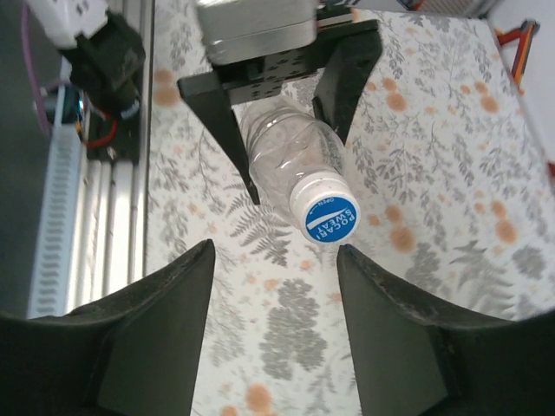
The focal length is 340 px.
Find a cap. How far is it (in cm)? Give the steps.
Pixel: (324, 207)
Edge pixels: (308, 175), (341, 239)
Span in the image = √((341 - 308)² + (239 - 175)²) = 72 px
Real span ≈ 3.4 cm
Distance = focal length × real span / span in the image = 340 × 3.4 / 72 = 16.1 cm
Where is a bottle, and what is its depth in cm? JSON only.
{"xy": [296, 151], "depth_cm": 18.4}
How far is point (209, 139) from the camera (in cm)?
53.2
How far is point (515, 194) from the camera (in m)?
0.603
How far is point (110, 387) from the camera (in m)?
0.063
